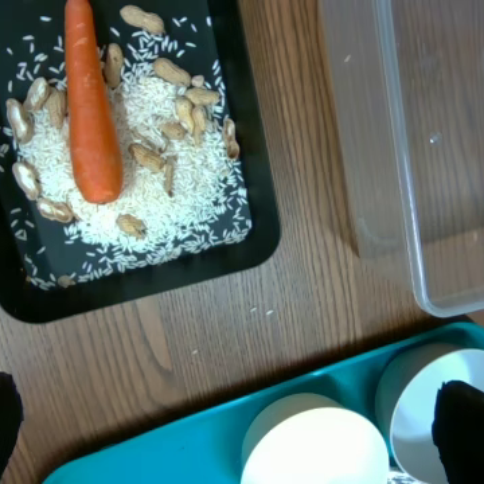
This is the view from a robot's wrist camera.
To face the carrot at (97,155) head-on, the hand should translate 8.1 cm left and 0.2 cm up.
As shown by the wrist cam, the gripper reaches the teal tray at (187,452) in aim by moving down.
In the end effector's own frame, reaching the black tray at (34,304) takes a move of 13.2 cm left, 9.6 cm down and 17.7 cm forward.
